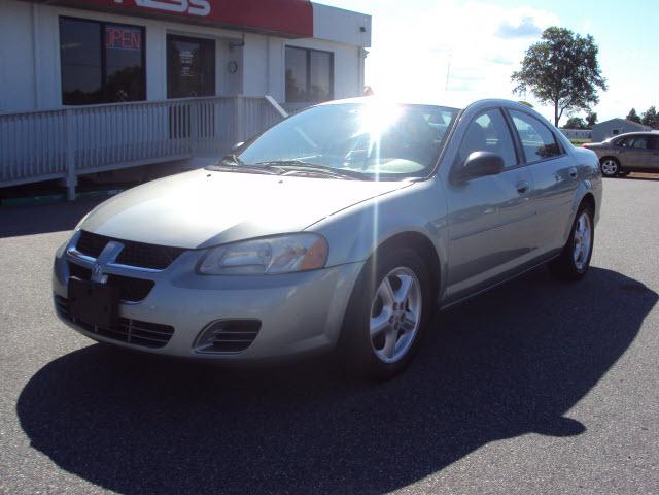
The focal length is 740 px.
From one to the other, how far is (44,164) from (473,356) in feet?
28.8

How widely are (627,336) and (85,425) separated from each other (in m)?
3.59

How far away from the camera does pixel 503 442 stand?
337cm

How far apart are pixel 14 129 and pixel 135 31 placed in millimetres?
4331

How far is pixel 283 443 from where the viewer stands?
3293mm

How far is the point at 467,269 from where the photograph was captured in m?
4.62

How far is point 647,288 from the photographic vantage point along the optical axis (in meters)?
6.49

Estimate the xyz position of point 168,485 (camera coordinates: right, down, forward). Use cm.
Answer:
(-64, 94, 291)

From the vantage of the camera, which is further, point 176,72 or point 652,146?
point 652,146

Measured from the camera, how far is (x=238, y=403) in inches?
146

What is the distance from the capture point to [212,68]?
1647 cm

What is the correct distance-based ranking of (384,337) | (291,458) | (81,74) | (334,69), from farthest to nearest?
(334,69) > (81,74) > (384,337) > (291,458)

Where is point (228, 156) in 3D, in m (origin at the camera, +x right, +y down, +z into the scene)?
(-0.72, -0.65, 5.27)

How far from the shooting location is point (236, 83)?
16875 millimetres

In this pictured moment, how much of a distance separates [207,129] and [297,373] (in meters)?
10.5

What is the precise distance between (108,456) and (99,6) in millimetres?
11119

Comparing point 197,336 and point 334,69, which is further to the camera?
point 334,69

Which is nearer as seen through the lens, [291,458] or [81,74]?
[291,458]

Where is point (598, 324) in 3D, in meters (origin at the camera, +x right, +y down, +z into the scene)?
(1.95, 0.56, 5.35)

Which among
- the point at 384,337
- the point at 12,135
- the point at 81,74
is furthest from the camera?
the point at 81,74

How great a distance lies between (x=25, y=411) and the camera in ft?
11.6

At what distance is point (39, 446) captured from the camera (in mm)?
3209

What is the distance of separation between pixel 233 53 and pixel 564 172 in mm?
12068
